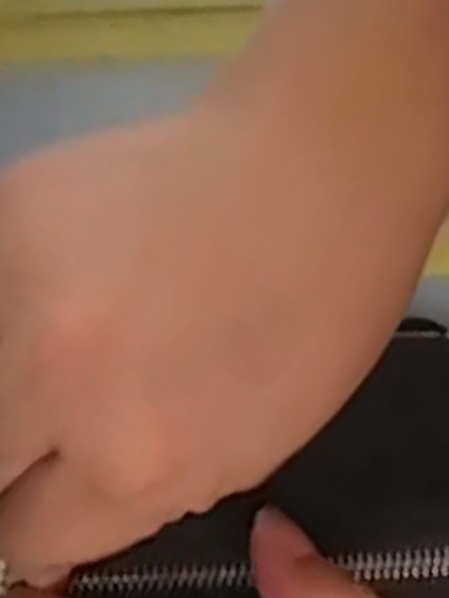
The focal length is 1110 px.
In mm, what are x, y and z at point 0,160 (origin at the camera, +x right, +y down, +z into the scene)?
(-67, -41, 325)

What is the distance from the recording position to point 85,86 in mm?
335

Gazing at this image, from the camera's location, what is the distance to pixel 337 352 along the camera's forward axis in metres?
0.246

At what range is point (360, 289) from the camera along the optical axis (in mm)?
249

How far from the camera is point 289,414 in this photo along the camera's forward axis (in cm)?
23.9

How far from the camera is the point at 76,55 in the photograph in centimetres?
34.0

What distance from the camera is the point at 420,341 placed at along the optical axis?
308 mm

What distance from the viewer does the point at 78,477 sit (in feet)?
0.732

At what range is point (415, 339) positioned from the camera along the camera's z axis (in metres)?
0.308

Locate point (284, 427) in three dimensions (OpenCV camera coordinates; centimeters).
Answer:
(1.2, 2.7, 23.8)

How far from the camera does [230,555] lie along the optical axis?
0.960 ft
